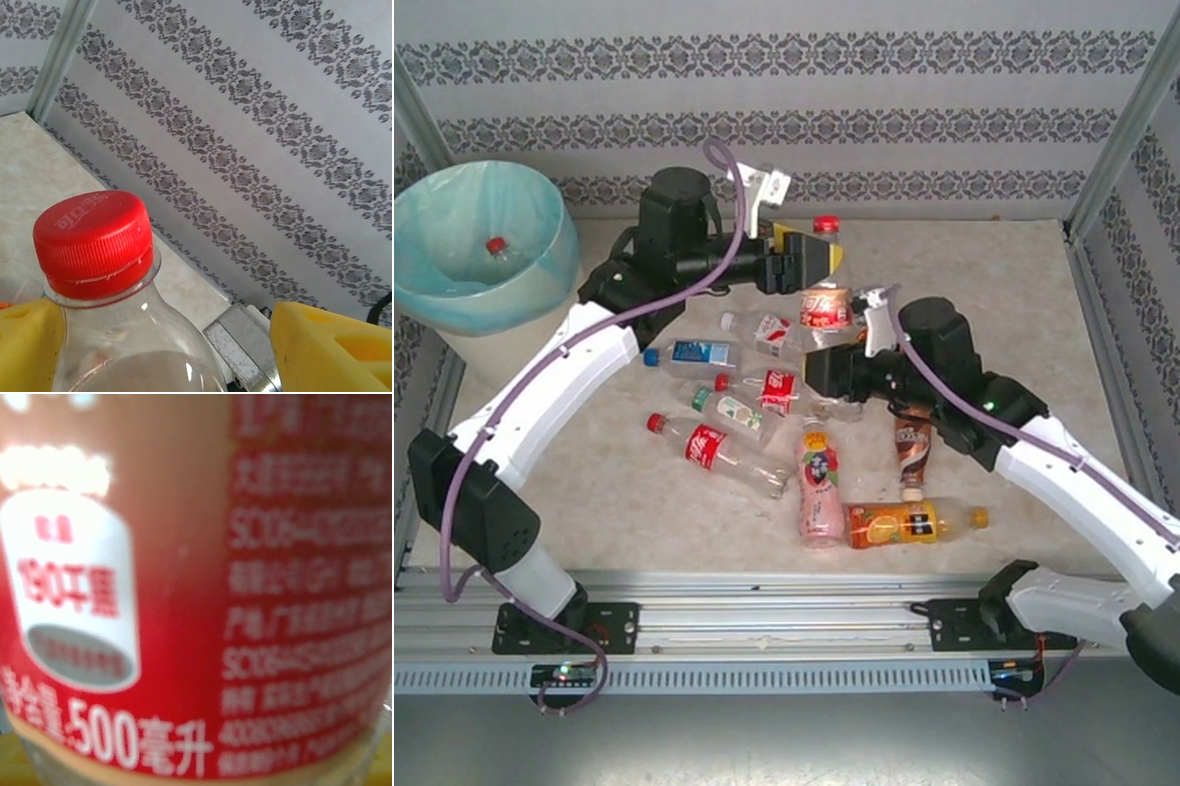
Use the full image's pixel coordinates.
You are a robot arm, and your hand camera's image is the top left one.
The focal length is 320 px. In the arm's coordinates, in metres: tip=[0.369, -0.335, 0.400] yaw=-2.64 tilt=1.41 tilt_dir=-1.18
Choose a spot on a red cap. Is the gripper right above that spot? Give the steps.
Red cap: pixel (93, 241)
Where the gripper would land: (161, 321)
Offset right in the picture ≈ -0.031 m
Offset up in the picture ≈ 0.001 m
Picture right, in the arm's axes = (cos(yaw), sin(yaw)) = (cos(-2.64), sin(-2.64)) = (-0.877, -0.481)
Picture up, in the arm's axes = (-sin(yaw), cos(yaw)) = (0.481, -0.877)
Move = offset right * picture right + offset up * picture up = -0.031 * (-0.877, -0.481) + 0.001 * (0.481, -0.877) = (0.028, 0.014) m
Target = tip + move = (0.369, -0.335) + (0.028, 0.014) = (0.397, -0.321) m
Distance to move = sqrt(0.028^2 + 0.014^2) = 0.031 m
Lined up (within 0.02 m)? 0.031 >= 0.02, so no
